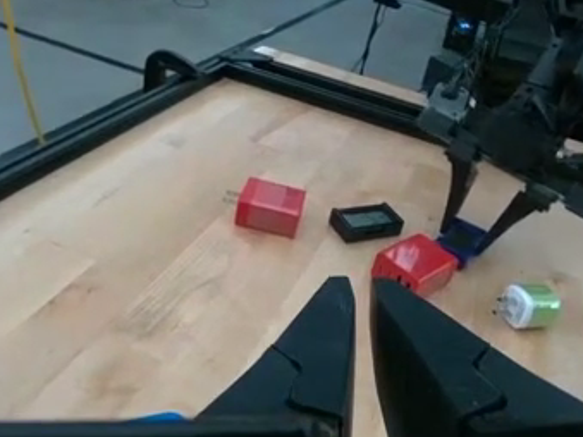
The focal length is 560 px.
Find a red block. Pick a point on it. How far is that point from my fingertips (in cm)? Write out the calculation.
Where the fingertips would meet: at (358, 295), depth ≈ 11.0 cm
Red block: at (270, 202), depth ≈ 49.3 cm
Forward = object depth - fingertip depth = 49.3 - 11.0 = 38.3 cm
Right of the fingertips ≈ -4.2 cm
Down from the fingertips ≈ -1.6 cm
Straight-line distance = √(forward² + right² + down²) = √(38.3² + (-4.2)² + (-1.6)²) = 38.6 cm
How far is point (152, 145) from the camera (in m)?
0.593
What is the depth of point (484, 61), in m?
0.673
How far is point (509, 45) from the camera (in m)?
0.647
